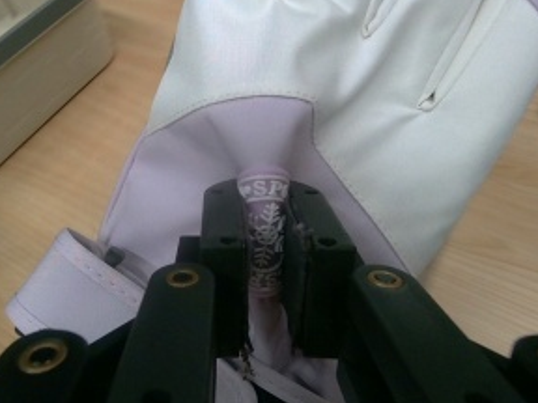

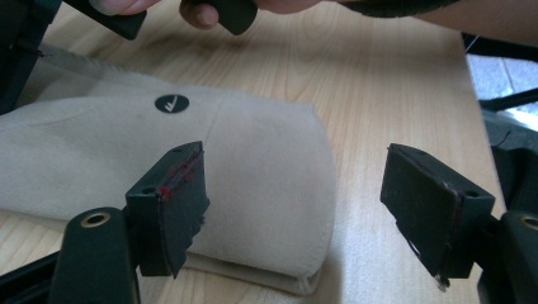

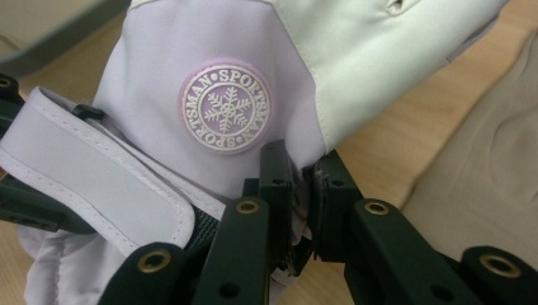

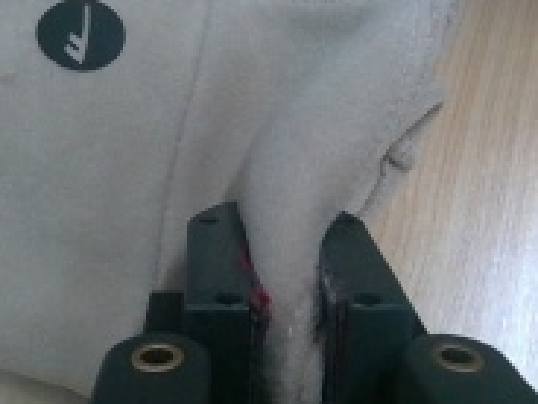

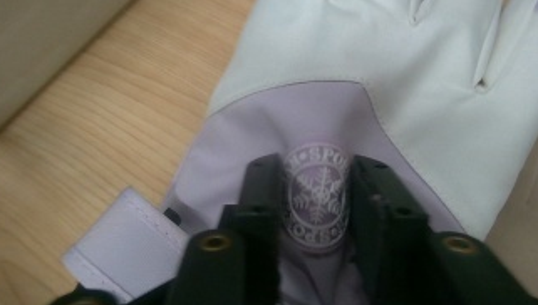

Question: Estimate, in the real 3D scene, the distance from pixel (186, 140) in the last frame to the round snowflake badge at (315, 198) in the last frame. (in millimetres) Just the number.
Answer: 113

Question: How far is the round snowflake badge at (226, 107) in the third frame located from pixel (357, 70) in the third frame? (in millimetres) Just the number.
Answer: 43

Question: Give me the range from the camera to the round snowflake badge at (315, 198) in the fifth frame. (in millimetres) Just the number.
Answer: 101

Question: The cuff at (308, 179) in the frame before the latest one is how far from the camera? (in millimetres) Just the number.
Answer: 106

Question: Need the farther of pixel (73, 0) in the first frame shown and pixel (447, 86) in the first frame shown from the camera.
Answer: pixel (73, 0) in the first frame shown

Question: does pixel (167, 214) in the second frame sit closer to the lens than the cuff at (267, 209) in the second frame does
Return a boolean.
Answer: true

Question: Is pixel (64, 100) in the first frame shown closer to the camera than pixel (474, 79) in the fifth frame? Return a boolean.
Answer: false

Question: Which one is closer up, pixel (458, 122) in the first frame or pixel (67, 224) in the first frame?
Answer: pixel (458, 122) in the first frame

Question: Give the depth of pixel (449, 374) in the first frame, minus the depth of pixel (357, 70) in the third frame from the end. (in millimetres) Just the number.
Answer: -35

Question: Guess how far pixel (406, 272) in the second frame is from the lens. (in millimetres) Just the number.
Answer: 122

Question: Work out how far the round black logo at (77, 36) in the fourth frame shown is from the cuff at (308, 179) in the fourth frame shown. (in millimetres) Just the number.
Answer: 75

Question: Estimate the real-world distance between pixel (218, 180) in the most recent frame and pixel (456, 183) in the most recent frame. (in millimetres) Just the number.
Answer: 81

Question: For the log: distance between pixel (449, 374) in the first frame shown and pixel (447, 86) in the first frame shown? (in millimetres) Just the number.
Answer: 89

